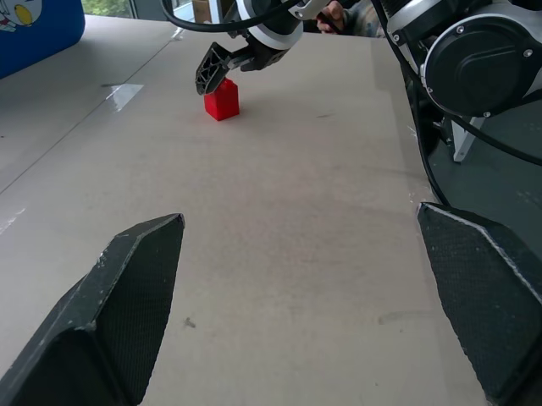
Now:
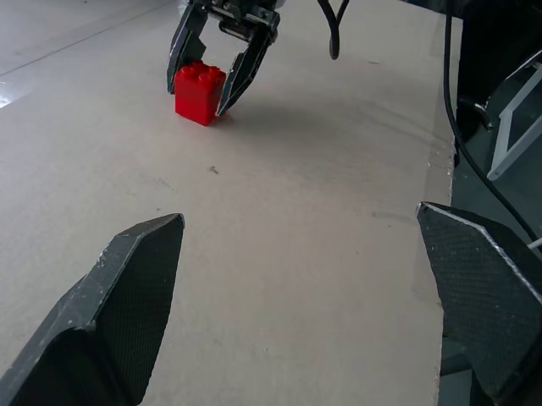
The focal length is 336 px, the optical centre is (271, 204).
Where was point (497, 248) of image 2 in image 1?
on the gripper
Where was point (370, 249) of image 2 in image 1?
[389, 369]
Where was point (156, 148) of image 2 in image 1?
hidden
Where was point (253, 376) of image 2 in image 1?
out of view
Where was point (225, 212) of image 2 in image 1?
[216, 377]
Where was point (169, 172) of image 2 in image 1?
hidden
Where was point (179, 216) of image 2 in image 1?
on the gripper
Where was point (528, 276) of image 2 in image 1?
on the gripper
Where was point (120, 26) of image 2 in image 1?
[48, 150]
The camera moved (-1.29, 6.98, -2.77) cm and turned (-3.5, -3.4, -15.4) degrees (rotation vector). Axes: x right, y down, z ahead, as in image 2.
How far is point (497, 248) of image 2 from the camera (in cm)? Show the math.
Match in image 1: it moves with the camera, so can't triangulate
Depth ≈ 6.7 cm
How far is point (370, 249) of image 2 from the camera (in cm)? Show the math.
Match in image 1: (389, 369)
Lens distortion: small
With the camera's turn undone = (389, 369) rotated by (3.5, 3.4, 15.4) degrees = (362, 375)
Disparity in y = 375 - 249 = 126 px
Pixels from centre = 375 - 204 = 171 px
Depth = (focal length * move down - pixels from centre * move ahead) / disparity = (336 * 6.98 - 171 * (-2.77)) / 126 = (2345.28 - (-473.67)) / 126 = 2818.95 / 126 = 22.4 cm
